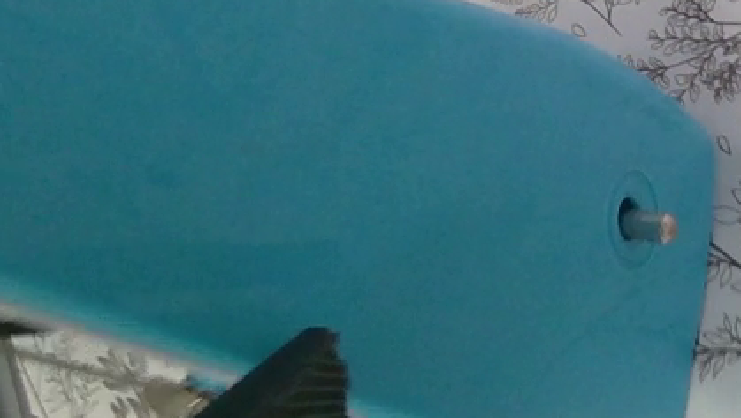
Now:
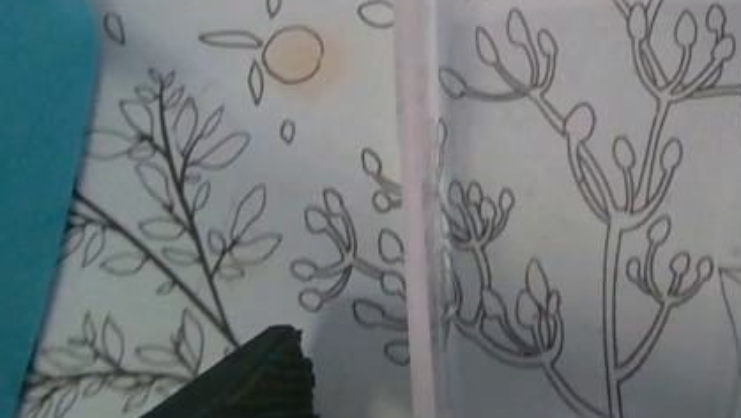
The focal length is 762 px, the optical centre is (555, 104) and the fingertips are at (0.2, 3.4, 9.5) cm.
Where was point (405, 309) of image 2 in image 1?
out of view
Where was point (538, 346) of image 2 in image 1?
out of view
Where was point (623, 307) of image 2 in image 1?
out of view
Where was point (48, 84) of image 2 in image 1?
[701, 181]
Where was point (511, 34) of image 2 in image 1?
out of view
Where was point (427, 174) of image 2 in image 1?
out of view
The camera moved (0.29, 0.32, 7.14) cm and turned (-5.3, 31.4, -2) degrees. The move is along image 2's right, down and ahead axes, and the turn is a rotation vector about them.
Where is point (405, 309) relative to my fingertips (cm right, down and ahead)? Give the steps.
Match in image 1: out of view, so can't triangulate
Estimated depth ≈ 10.1 cm
Right of the camera = (x − centre x) × depth / focal length = (405 − 555) × 10.1 / 762 = -2.0 cm
Down from the camera = (y − centre y) × depth / focal length = (309 − 104) × 10.1 / 762 = 2.7 cm
From the fingertips = (right, down, depth) − fingertips = (-2.0, 2.7, 10.1) − (0.2, 3.4, 9.5) = (-2.2, -0.7, 0.6) cm
Is that point where the fingertips would close? maybe
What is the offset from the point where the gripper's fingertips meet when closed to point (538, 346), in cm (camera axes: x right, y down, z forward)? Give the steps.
Match in image 1: out of view, so can't triangulate
Estimated depth ≈ 10.0 cm
Right of the camera = (x − centre x) × depth / focal length = (538 − 555) × 10.0 / 762 = -0.2 cm
Down from the camera = (y − centre y) × depth / focal length = (346 − 104) × 10.0 / 762 = 3.2 cm
From the fingertips = (right, down, depth) − fingertips = (-0.2, 3.2, 10.0) − (0.2, 3.4, 9.5) = (-0.4, -0.2, 0.5) cm
Is that point where the fingertips would close? yes
